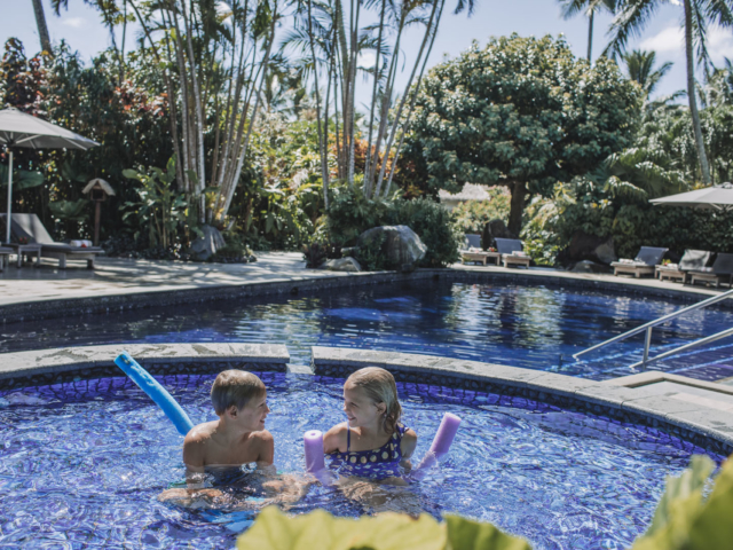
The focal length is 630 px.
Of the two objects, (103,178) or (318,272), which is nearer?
(318,272)

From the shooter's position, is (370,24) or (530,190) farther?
(530,190)

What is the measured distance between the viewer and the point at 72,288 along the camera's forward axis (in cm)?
936

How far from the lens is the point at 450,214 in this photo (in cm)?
1852

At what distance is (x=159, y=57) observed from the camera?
17.1m

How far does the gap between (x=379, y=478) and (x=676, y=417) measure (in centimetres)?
251

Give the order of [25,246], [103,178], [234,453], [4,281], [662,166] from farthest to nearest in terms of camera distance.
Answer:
[662,166] → [103,178] → [25,246] → [4,281] → [234,453]

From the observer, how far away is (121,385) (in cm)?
561

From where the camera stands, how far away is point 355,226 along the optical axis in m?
17.1

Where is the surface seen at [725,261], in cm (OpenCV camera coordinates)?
(928, -34, 1628)

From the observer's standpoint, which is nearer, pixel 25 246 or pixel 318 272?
pixel 25 246

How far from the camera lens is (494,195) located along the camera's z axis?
35719 mm

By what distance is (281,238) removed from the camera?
2202cm

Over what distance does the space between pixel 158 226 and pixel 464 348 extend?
33.7 ft

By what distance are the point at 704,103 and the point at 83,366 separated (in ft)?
144

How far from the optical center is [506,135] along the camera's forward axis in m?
23.4

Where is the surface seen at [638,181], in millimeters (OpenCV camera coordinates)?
(9202, -3158, 21312)

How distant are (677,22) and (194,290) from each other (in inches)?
705

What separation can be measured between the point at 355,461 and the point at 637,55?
149 ft

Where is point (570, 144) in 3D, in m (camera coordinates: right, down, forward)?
(7.54, -4.79, 23.23)

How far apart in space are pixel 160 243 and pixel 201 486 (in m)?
13.3

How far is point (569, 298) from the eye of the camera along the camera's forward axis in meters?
14.2

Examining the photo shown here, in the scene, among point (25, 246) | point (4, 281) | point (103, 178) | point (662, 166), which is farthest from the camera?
point (662, 166)
